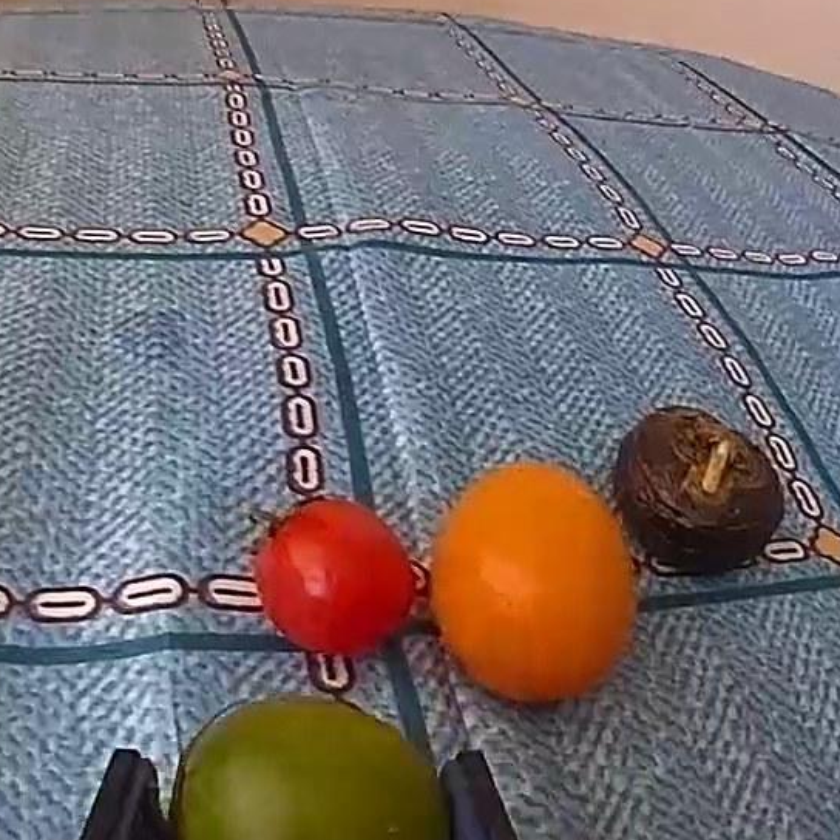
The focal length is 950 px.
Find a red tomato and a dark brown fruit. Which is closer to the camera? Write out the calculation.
Red tomato: at (334, 572), depth ≈ 15.7 cm
Dark brown fruit: at (697, 487), depth ≈ 18.1 cm
Compare the depths: 15.7 < 18.1
Closer: red tomato
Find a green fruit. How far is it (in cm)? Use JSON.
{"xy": [308, 833], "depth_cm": 10.3}
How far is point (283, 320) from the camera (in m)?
0.236
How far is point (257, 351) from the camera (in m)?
0.226
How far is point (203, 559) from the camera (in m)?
0.177
